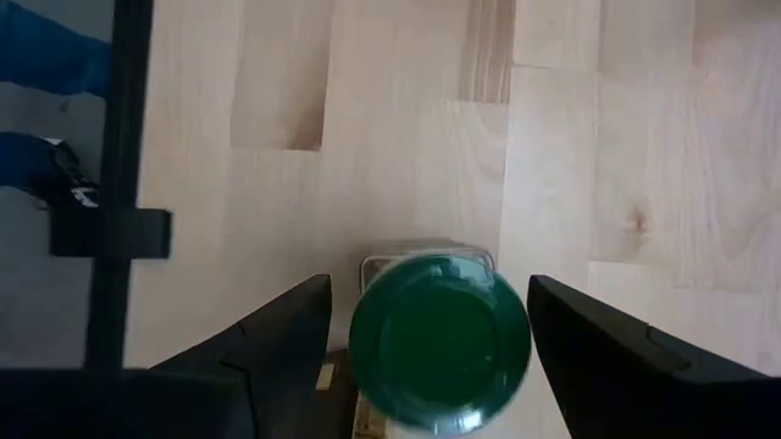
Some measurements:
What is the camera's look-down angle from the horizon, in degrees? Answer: Roughly 89 degrees
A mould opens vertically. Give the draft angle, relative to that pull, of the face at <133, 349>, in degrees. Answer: Roughly 90 degrees
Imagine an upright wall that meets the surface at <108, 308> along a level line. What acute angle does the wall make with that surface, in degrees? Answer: Roughly 86 degrees
